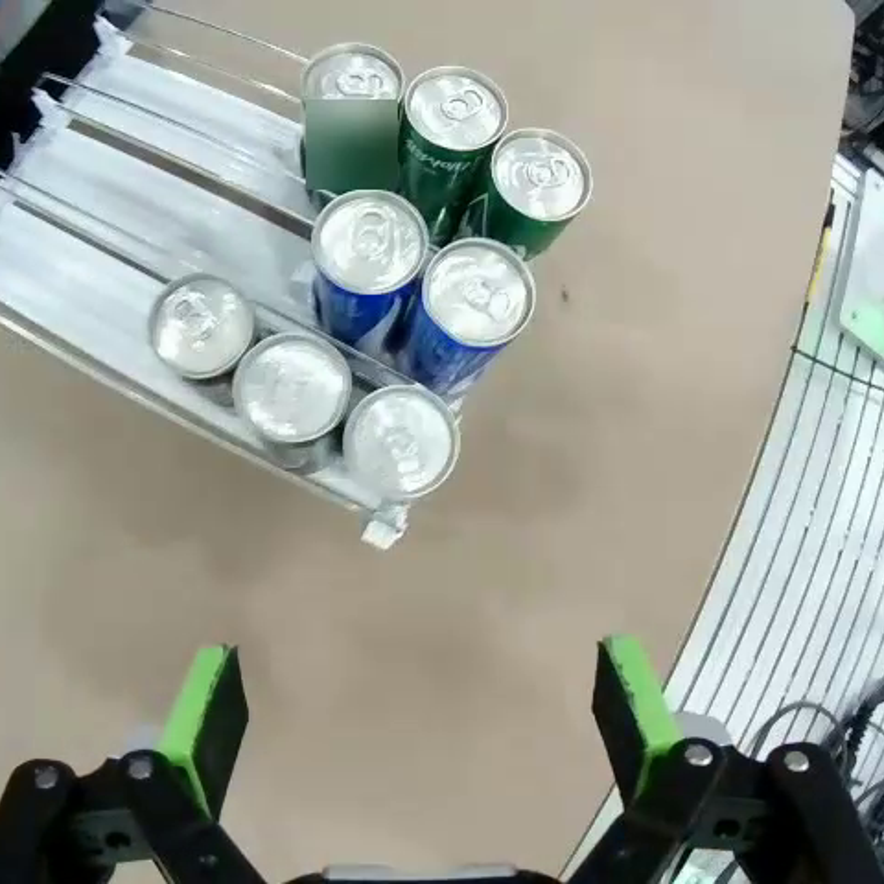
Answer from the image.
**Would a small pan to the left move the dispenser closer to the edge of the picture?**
No.

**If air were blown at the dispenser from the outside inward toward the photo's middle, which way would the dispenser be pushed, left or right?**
Right.

